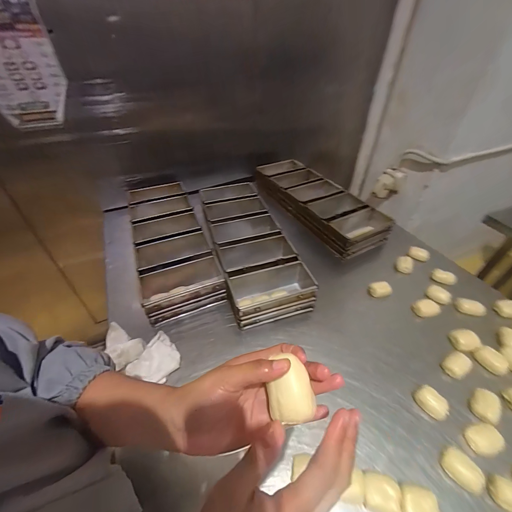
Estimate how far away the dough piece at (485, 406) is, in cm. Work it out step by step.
Edges: (469, 398), (501, 415)
Real size ≈ 7.1 cm
Size in the image = √((501 - 469)² + (415 - 398)²) = 36 px
Focal length ≈ 250 px
Distance = focal length × real size / size in the image = 250 × 7.1 / 36 = 49.3 cm
